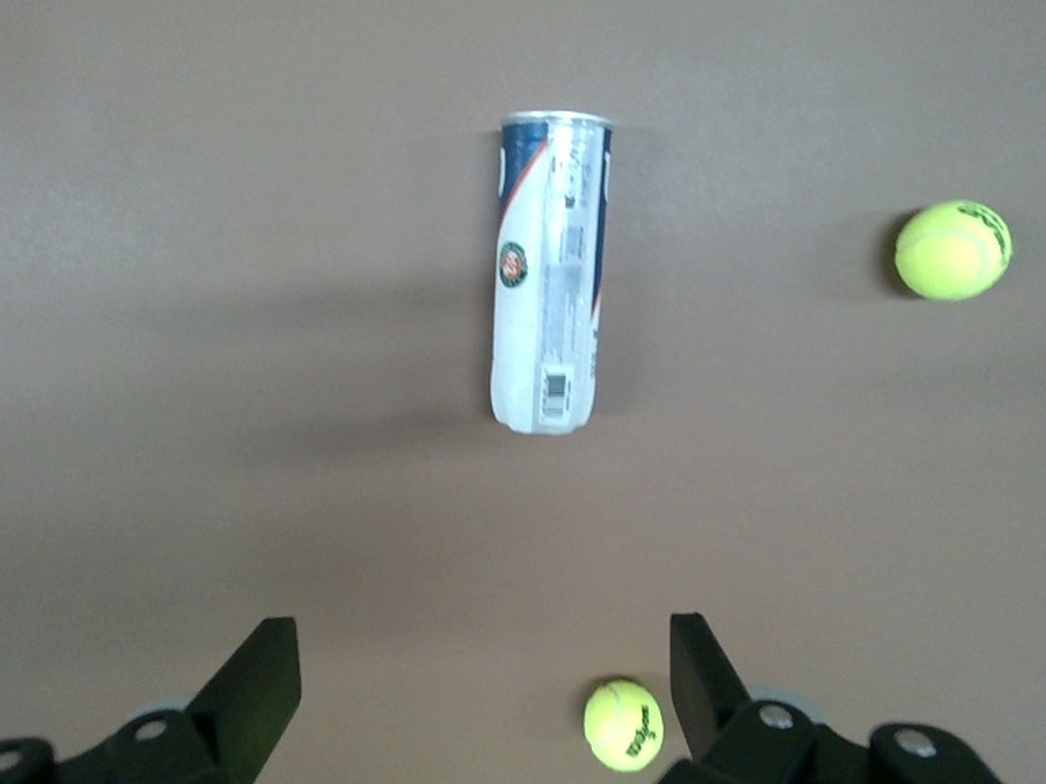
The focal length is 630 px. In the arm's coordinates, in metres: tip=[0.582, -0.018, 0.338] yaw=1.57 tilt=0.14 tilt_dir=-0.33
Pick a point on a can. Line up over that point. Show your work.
Can: pixel (554, 271)
Where the gripper would land: (524, 384)
Error right in the picture: about 0.020 m
Error up in the picture: about 0.075 m
Picture right, in the arm's axes = (cos(yaw), sin(yaw)) = (cos(1.57), sin(1.57)) = (0.001, 1.000)
Picture up, in the arm's axes = (-sin(yaw), cos(yaw)) = (-1.000, 0.001)
Move = error right * picture right + error up * picture up = 0.020 * (0.001, 1.000) + 0.075 * (-1.000, 0.001) = (-0.075, 0.020) m
Goal = tip + move = (0.582, -0.018) + (-0.075, 0.020) = (0.507, 0.002) m
Distance to move = sqrt((-0.075)^2 + 0.020^2) = 0.078 m
Lined up before moving (within 0.02 m)? 0.078 >= 0.02, so no
